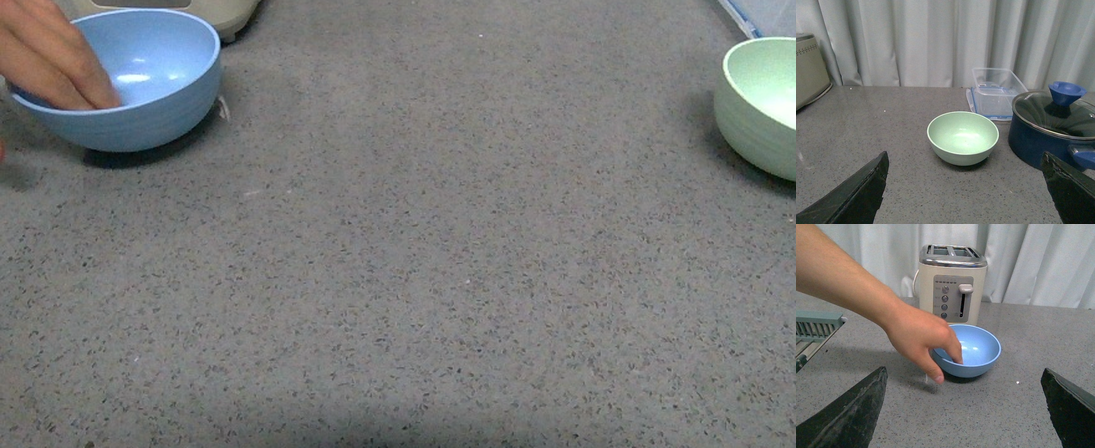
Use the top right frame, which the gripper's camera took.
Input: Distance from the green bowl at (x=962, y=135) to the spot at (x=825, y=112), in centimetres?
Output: 41.1
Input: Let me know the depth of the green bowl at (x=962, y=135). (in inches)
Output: 16.6
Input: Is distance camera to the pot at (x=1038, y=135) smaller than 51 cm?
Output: Yep.
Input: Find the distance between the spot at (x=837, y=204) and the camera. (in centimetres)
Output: 6.4
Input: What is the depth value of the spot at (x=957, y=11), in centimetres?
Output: 58.6
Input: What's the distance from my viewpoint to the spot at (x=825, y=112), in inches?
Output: 21.3
